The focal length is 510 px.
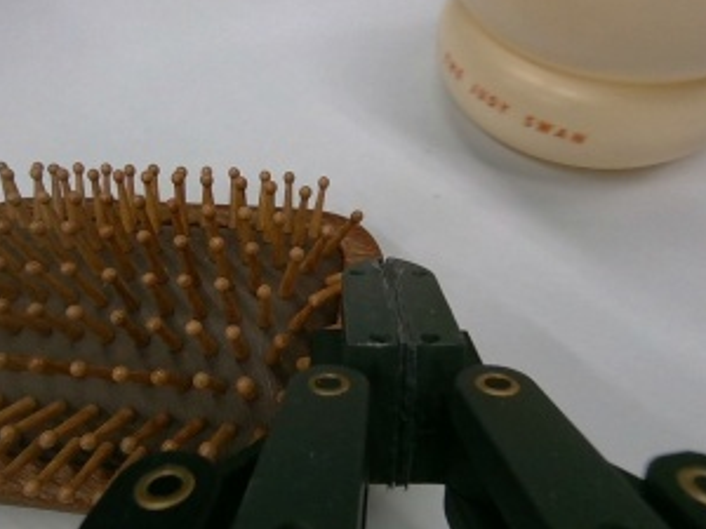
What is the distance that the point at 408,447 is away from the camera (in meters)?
0.078

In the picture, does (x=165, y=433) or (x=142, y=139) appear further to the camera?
(x=142, y=139)

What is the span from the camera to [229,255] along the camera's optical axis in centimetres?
12.5

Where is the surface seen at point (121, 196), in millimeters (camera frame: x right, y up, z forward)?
(-56, 16, 122)

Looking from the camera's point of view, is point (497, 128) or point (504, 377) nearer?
point (504, 377)

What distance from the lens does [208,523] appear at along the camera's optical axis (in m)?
0.051

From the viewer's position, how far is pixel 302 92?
7.60 inches

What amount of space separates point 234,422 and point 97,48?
7.52 inches

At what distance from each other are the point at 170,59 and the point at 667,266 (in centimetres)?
19.4

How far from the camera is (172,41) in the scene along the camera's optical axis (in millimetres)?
215

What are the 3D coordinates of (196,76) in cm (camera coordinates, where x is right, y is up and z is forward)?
(-6.2, 7.5, 20.1)

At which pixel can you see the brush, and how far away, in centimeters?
(78, 351), 10.6 centimeters

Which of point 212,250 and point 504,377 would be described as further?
point 212,250

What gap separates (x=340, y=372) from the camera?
7.1 cm

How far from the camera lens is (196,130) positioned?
18.4 centimetres

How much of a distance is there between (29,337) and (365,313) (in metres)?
0.076

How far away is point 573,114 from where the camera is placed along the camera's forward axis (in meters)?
0.142

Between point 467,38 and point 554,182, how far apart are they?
2.06 inches
